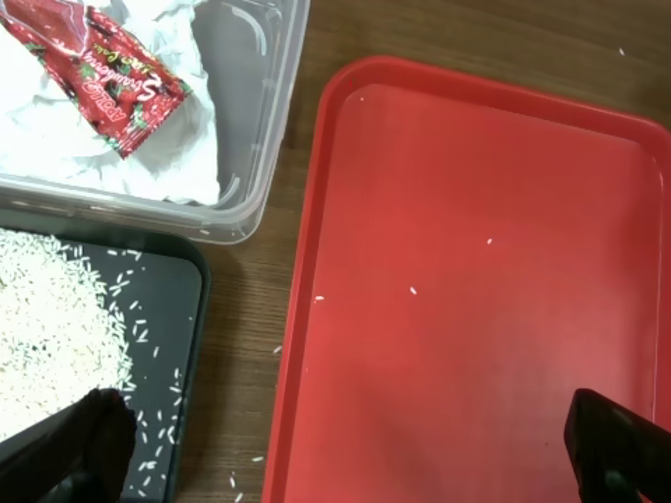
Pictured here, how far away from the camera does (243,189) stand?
302mm

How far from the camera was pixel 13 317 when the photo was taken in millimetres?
271

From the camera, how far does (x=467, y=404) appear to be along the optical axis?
0.310 meters

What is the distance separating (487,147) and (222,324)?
0.228m

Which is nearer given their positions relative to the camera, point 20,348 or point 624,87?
point 20,348

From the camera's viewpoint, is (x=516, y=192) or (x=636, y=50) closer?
(x=516, y=192)

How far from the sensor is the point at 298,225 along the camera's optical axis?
311 mm

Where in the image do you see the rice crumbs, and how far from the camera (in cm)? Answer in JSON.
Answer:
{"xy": [21, 315], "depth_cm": 27.2}

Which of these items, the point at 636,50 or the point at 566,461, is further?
the point at 636,50

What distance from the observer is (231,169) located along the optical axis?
0.990ft

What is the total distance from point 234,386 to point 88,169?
0.159m

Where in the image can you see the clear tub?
(273, 127)

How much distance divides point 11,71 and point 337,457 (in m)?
0.307

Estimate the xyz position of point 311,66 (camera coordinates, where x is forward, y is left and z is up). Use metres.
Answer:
(0.325, 0.017, 0.133)

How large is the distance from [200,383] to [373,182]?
175mm

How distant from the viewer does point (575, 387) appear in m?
0.325

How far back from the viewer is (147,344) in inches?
11.14

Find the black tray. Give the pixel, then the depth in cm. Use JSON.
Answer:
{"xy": [175, 365], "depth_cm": 28.4}

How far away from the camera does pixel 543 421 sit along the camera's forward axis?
317 mm

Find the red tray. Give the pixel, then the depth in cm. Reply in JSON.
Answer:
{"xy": [489, 281], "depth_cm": 32.3}

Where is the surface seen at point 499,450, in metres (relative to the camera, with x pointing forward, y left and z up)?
(0.310, -0.114, -0.139)
